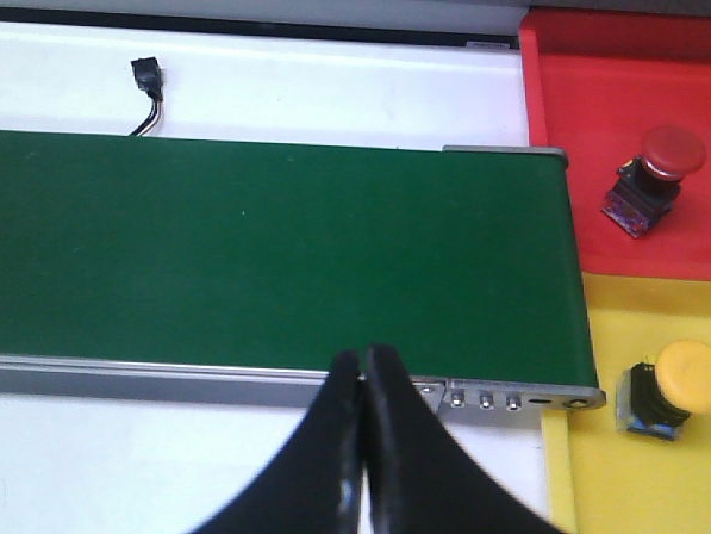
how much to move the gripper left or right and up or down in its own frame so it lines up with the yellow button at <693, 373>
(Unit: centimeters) It's 15.8 cm right and 9.4 cm down in the gripper's frame.
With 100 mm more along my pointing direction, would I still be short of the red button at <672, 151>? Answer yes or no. Yes
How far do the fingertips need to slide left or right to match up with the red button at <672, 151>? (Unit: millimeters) 186 mm right.
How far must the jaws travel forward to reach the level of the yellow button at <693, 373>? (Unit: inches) About 5.9 in along the axis.
